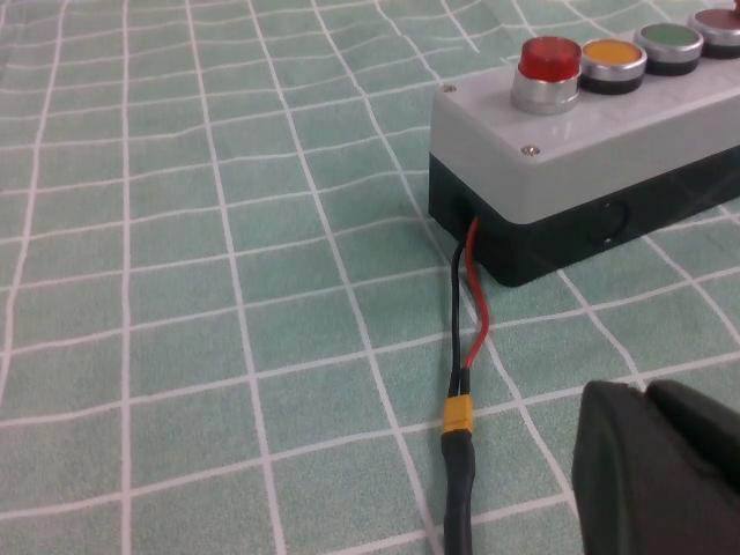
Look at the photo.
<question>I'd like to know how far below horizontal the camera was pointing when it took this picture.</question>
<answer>43 deg.</answer>
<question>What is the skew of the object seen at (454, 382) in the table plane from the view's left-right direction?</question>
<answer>83 deg.</answer>
